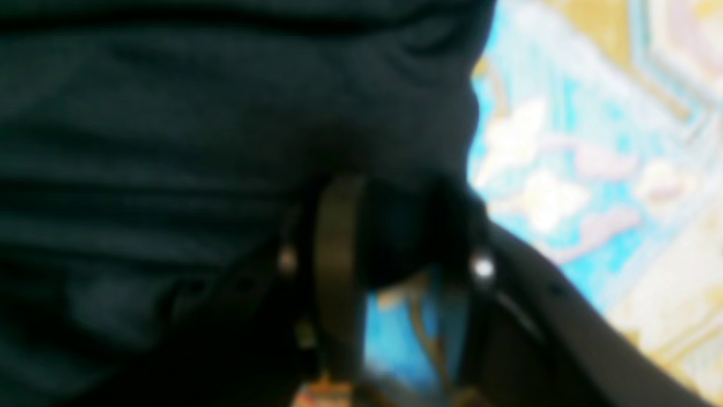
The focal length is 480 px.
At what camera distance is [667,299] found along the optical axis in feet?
0.36

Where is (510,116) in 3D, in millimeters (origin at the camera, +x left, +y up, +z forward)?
(-35, 21, 115)

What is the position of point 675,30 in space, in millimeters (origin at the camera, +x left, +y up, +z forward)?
(-70, 39, 106)

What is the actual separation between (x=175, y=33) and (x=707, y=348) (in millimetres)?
144

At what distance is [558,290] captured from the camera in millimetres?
77

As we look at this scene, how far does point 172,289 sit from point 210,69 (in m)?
0.05

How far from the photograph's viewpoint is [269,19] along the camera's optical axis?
0.375ft

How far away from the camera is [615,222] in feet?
0.36

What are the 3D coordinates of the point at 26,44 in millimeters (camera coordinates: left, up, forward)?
(78, 37, 121)

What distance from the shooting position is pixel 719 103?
10.5cm

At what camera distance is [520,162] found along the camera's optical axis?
0.376 ft

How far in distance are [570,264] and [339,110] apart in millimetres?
66

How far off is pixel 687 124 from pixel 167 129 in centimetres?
12.0

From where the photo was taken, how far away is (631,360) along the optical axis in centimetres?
6.2

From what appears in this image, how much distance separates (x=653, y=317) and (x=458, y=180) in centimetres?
5.8

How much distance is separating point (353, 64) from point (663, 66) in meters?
0.07

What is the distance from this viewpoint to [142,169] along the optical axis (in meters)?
0.12

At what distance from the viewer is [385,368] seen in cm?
12.2
